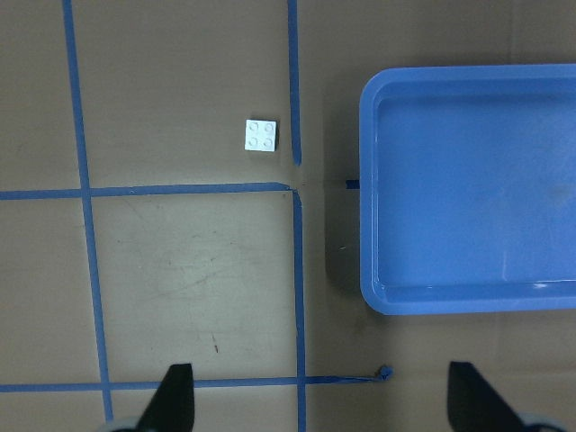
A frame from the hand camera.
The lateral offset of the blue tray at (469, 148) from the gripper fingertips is 19 cm right.
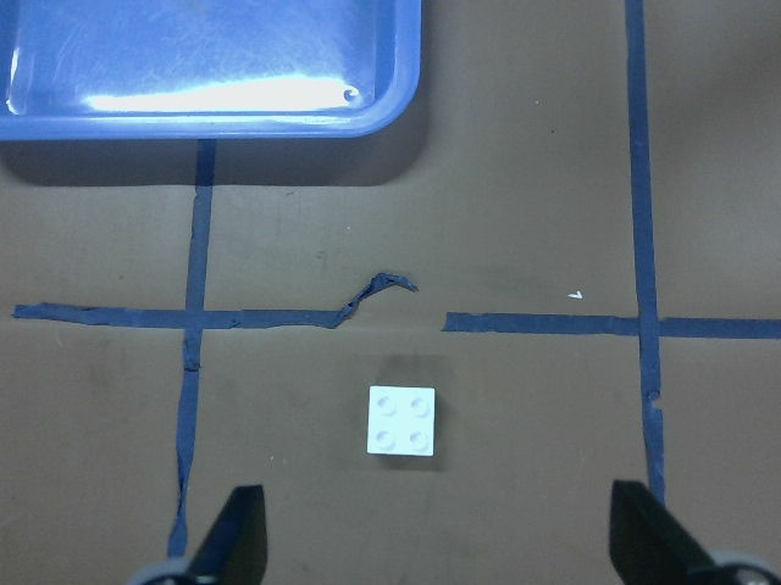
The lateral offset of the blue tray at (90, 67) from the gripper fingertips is 19 cm left.
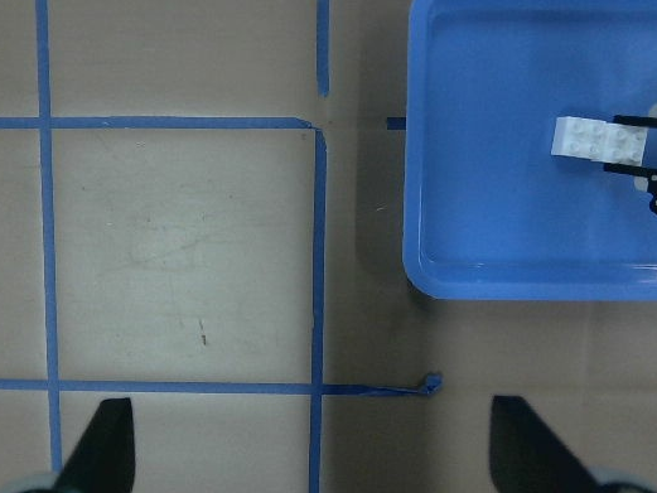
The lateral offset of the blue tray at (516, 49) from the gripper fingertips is 19 cm right.
